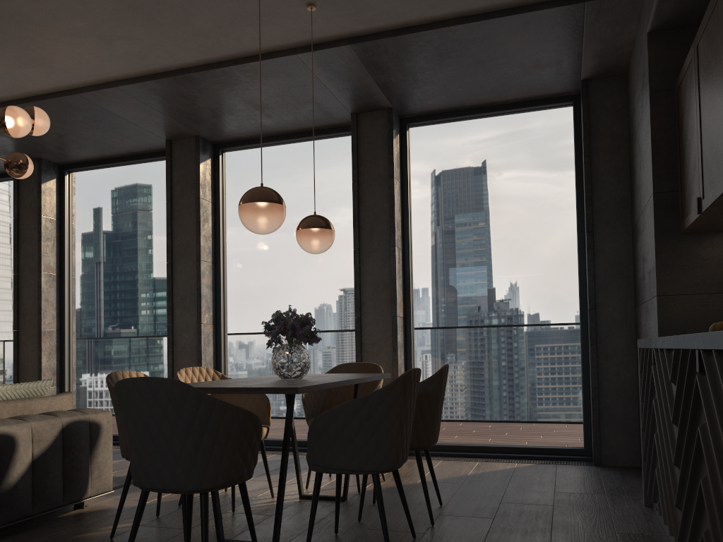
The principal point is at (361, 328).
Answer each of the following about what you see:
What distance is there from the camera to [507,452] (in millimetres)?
5232

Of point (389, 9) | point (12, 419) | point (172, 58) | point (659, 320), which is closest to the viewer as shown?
point (12, 419)

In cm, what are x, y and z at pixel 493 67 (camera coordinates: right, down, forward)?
(98, -194, 464)

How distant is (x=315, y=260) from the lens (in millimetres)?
5868

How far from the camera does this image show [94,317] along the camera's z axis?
6.64m

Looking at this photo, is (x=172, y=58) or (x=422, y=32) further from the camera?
(x=172, y=58)

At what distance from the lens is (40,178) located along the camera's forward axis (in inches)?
258

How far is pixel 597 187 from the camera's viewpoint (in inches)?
191

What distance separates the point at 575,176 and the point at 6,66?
446 centimetres

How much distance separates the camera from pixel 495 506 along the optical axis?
3620mm

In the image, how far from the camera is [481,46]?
14.2 feet

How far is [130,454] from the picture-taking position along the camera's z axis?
2453 mm

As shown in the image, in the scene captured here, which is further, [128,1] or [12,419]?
[128,1]

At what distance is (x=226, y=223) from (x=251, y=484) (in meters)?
2.86

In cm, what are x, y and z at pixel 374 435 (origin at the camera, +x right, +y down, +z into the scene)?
(6, 46, 267)

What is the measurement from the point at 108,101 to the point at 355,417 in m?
3.93

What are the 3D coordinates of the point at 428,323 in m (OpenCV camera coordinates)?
(0.60, -0.04, 5.51)

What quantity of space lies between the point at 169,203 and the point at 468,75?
3.05m

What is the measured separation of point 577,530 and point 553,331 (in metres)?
2.35

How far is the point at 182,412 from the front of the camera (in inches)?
91.5

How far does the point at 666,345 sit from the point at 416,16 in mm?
2675

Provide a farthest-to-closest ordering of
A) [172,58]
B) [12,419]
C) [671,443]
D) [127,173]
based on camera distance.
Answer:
[127,173], [172,58], [12,419], [671,443]

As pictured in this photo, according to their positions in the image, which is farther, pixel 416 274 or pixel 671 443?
pixel 416 274
